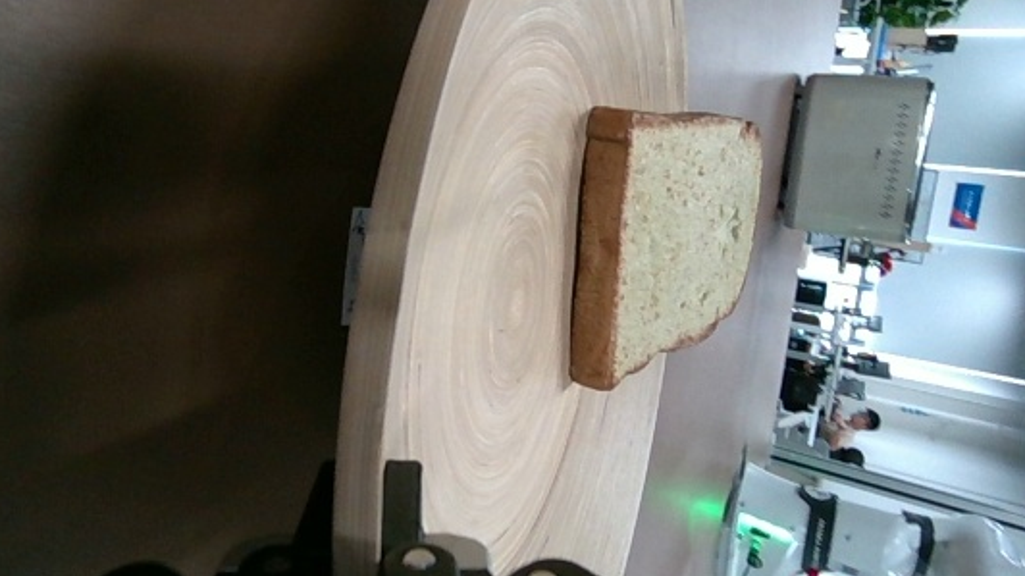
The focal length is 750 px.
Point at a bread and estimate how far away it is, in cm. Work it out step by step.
Position in the image: (673, 245)
Endpoints: (657, 356), (675, 112)
Size in the image = sqrt((675 - 657)^2 + (356 - 112)^2) = 245 px
Physical size ≈ 10.5 cm
Distance from the camera = focal length * physical size / size in the image = 750 * 10.5 / 245 = 32.1 cm
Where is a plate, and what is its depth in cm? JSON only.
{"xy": [505, 234], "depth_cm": 24.0}
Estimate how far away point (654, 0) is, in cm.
29.3
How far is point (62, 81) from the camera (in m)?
0.13
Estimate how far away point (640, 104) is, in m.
0.32
